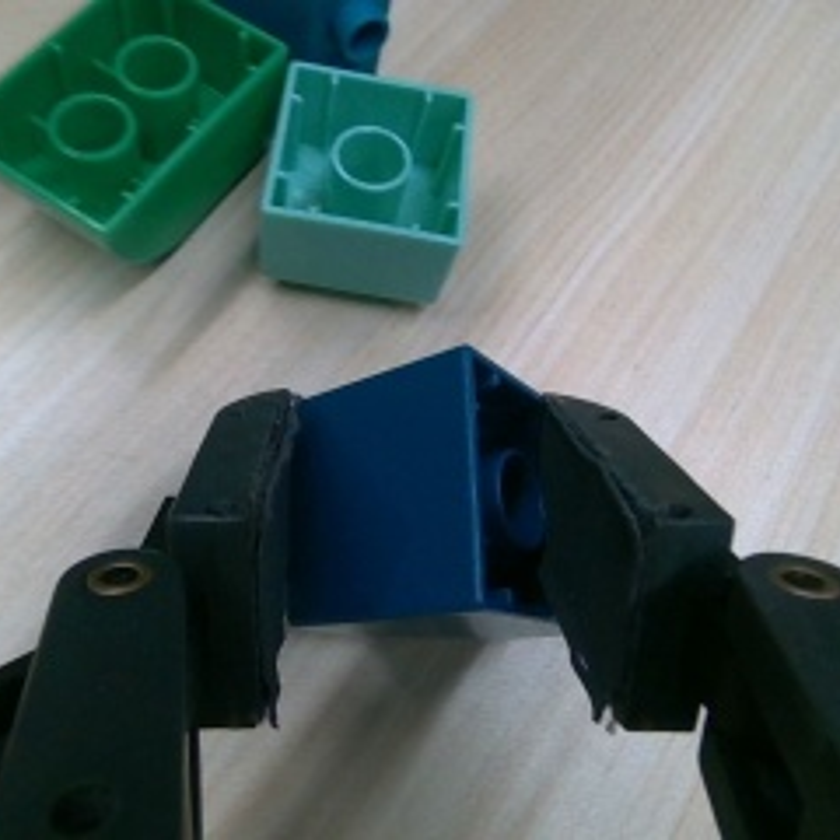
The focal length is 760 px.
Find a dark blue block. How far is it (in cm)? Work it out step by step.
Location: (442, 498)
Opposite edges: (409, 367), (418, 619)
Span in the image = √((418 − 409)² + (619 − 367)²) = 252 px
Real span ≈ 3.0 cm
Depth = focal length × real span / span in the image = 760 × 3.0 / 252 = 9.0 cm
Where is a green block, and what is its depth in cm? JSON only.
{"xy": [120, 127], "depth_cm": 12.2}
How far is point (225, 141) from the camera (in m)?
0.125
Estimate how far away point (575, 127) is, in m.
0.161
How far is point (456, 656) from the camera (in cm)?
11.7
